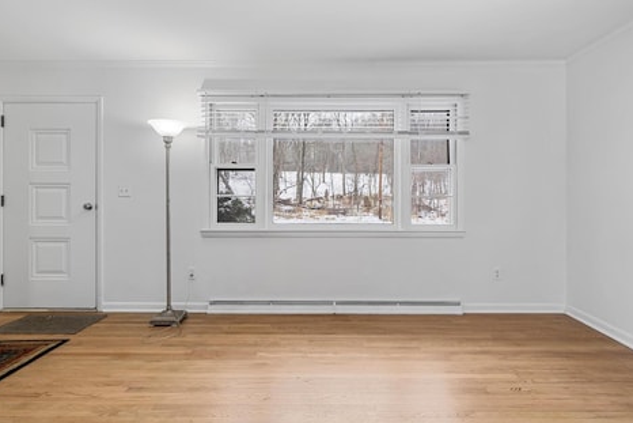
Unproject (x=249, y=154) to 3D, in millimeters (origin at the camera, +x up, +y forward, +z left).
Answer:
(575, 4243, 663)

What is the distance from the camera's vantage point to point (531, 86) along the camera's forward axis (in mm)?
3990

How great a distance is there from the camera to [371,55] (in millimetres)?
3817

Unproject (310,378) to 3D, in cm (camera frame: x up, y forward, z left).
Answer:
(-104, 271, 3)

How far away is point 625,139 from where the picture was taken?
315 centimetres

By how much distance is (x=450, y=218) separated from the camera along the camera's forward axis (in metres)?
4.17

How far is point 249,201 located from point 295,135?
2.66 feet

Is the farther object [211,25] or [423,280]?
[423,280]

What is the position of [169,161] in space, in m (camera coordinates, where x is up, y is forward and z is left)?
(0.48, 4.03, 1.38)

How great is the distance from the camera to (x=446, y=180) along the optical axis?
418cm

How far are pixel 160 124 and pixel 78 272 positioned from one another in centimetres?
174

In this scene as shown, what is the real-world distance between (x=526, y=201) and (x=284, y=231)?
7.79 feet

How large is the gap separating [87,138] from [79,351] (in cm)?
205

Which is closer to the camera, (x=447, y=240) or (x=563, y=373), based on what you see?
(x=563, y=373)

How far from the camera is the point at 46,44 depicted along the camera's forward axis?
3.69 meters

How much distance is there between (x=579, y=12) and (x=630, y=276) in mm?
1996

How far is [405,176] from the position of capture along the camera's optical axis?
412 cm

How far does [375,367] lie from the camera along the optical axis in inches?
113

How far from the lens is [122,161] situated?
4.23 meters

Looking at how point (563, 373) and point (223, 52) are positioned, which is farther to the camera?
point (223, 52)

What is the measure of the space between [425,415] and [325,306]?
1935 millimetres
